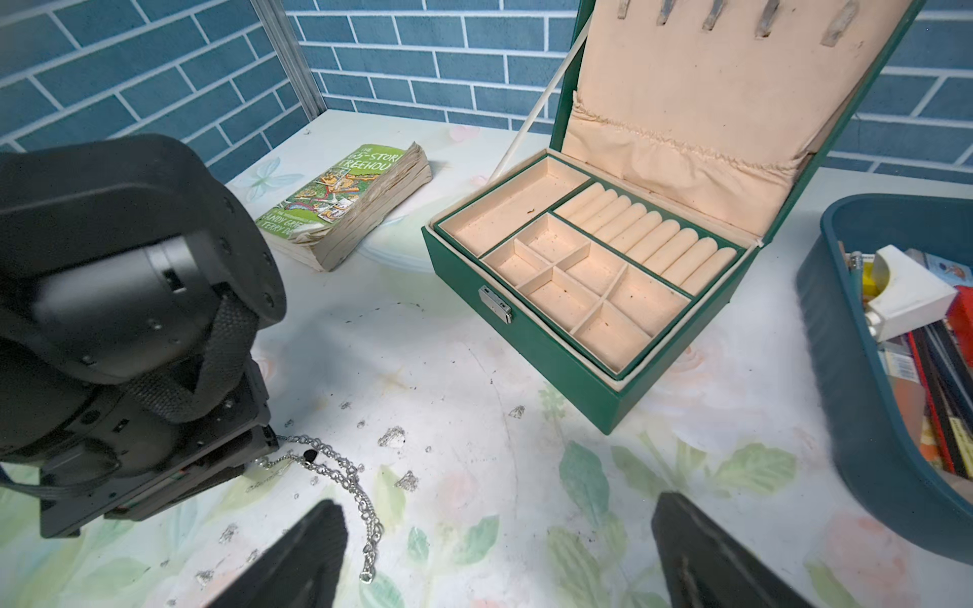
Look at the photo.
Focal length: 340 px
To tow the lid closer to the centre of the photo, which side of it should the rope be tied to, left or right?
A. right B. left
B
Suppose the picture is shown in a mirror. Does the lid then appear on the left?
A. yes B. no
A
